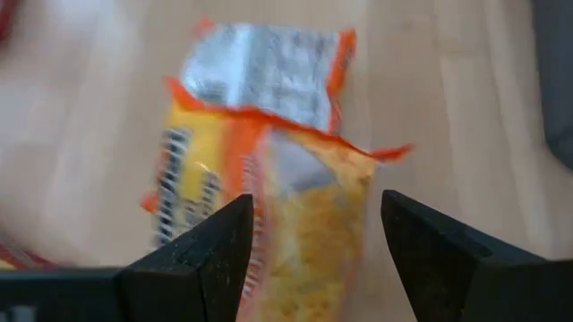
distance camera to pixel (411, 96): 0.199m
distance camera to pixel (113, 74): 0.242m
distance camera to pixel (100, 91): 0.238m
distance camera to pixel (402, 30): 0.216m
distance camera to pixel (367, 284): 0.167m
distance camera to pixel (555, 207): 0.165m
